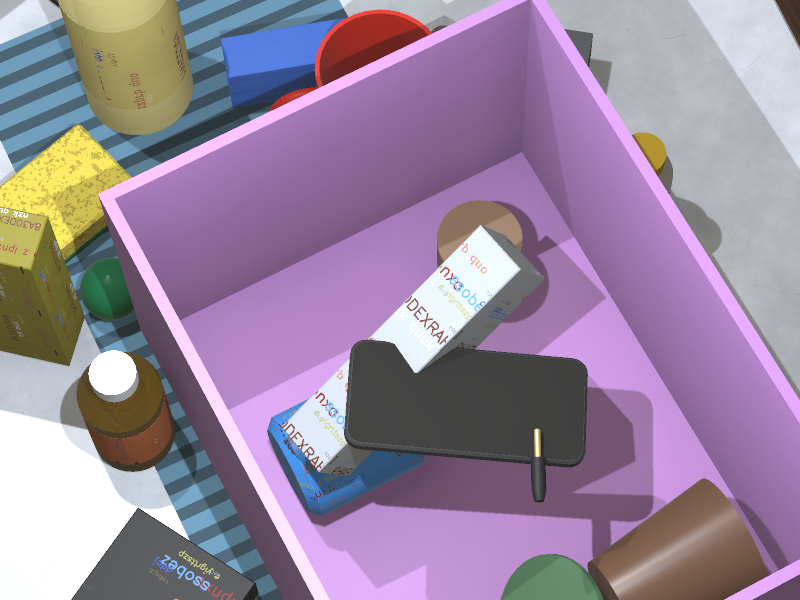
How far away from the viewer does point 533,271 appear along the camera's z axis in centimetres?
151.6

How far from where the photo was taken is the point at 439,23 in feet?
5.752

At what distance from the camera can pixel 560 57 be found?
152.7 centimetres

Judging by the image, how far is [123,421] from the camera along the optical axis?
61.79 inches

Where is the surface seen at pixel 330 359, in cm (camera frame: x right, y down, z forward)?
(-4.7, 4.0, 167.1)

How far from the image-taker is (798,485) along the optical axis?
1.478 metres

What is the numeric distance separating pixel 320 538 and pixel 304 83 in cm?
32.7

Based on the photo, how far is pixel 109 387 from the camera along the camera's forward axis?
154.9 cm

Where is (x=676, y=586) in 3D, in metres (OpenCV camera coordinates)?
(0.171, 0.177, 1.526)

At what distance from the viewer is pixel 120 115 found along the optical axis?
1716 millimetres

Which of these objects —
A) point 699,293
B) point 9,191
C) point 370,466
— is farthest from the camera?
point 9,191

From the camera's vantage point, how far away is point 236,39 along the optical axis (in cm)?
171.6

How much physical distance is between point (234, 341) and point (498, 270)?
0.258 m

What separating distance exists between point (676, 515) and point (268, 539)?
0.845 feet

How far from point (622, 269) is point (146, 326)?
1.030ft

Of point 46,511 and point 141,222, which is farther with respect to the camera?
point 46,511

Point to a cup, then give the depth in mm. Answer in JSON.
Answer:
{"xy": [682, 552], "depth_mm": 1529}

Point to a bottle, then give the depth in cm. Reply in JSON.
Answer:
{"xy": [126, 411], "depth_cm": 156.6}

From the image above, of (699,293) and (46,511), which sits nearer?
(699,293)
